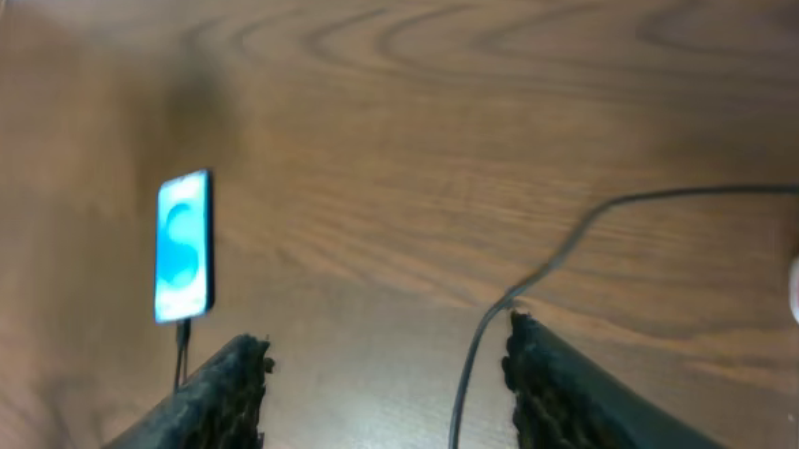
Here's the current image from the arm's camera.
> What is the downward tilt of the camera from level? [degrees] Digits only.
68
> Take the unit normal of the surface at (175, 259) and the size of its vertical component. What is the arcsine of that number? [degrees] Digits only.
89
